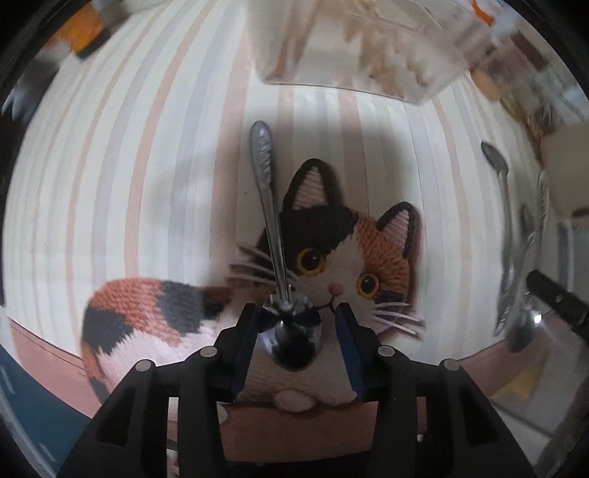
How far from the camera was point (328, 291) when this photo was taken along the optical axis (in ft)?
0.43

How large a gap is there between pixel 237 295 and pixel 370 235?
0.286 ft

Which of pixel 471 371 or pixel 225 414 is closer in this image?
pixel 225 414

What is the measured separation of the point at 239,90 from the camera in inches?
5.21

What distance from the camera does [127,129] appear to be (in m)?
0.12

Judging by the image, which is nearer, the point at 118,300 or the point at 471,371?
the point at 118,300

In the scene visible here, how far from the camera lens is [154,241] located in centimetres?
12.1

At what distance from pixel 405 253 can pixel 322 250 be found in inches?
2.22

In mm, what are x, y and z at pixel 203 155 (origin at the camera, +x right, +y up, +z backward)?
(-60, 60, -127)

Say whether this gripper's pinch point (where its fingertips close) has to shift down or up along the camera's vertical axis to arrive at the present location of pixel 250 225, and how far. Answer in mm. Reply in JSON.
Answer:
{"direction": "up", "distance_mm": 49}

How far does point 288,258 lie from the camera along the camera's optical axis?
0.13 meters

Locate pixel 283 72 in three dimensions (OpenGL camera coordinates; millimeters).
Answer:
(-9, 123, -121)

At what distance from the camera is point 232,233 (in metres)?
0.13

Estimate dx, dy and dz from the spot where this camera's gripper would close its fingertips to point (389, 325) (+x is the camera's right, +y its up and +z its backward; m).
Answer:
(0.060, -0.014, -0.002)

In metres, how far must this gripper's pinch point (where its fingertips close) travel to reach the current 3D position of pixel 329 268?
0.03

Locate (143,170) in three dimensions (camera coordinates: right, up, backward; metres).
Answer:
(-0.106, 0.054, -0.122)

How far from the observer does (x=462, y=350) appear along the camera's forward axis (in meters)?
0.14

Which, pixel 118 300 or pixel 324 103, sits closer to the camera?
pixel 118 300

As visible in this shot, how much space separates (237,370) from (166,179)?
12.0 cm

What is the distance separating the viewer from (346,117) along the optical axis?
139 mm

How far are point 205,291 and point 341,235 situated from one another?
8.7 cm

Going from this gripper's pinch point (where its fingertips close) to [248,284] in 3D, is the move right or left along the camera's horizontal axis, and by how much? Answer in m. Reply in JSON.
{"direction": "left", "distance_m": 0.028}

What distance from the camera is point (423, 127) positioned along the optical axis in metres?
0.15

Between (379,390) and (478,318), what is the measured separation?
0.15 meters

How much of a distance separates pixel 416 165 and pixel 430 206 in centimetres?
3.2
